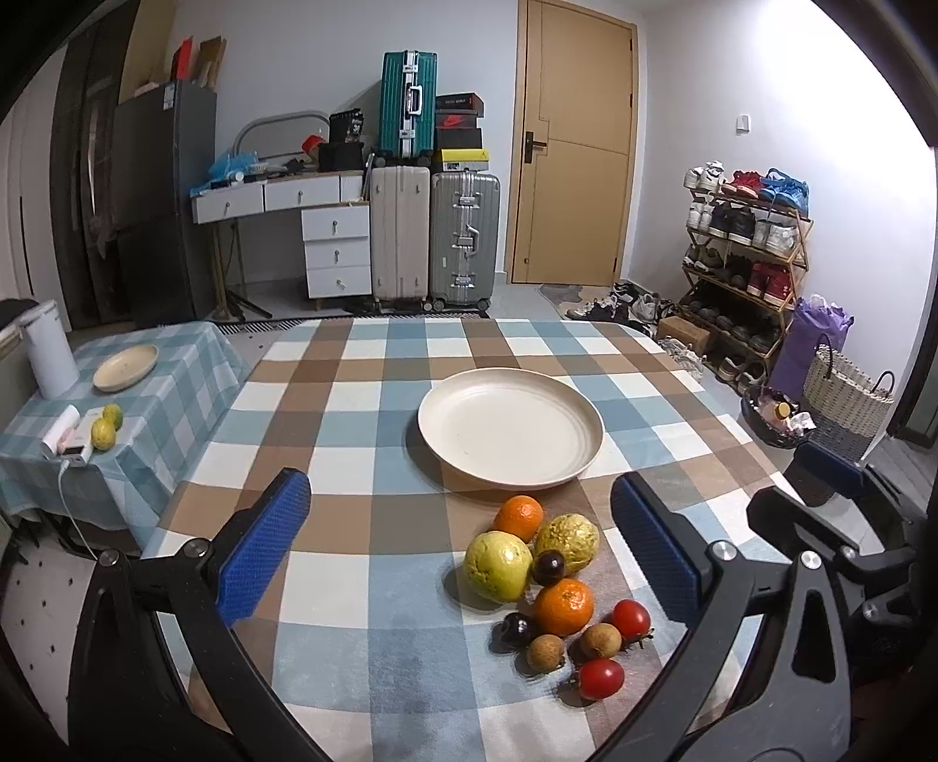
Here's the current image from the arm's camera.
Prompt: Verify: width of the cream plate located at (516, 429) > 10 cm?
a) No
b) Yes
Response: b

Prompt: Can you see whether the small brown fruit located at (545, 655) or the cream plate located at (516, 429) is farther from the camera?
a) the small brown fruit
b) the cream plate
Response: b

